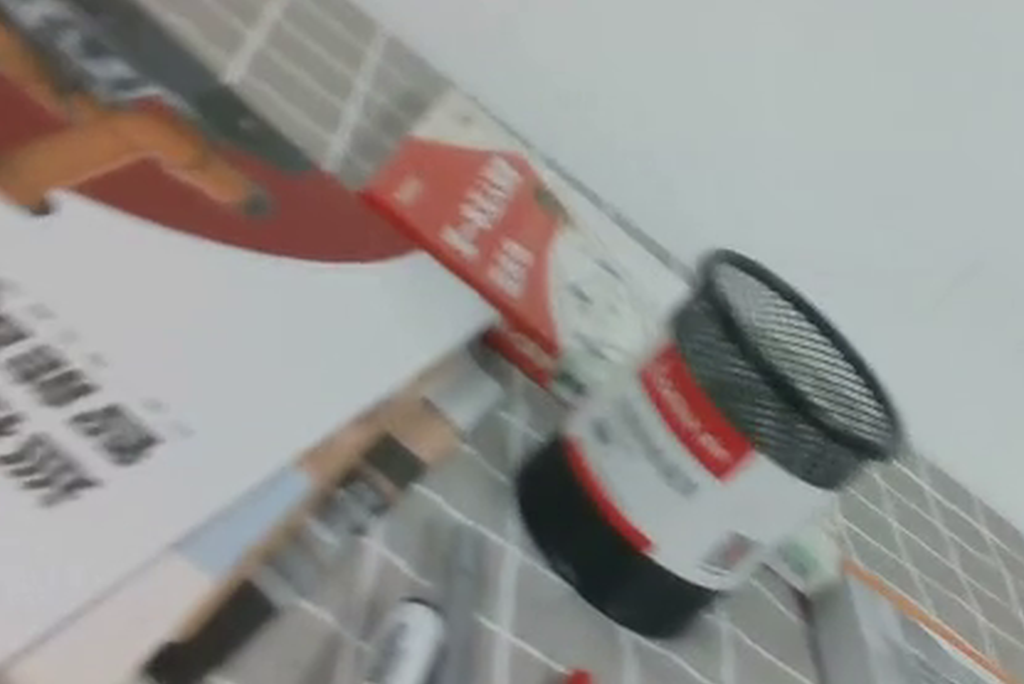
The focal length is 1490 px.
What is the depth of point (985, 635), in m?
0.727
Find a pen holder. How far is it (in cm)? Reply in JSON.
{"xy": [711, 448], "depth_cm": 46.0}
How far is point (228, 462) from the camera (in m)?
0.368
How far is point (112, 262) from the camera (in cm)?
40.4
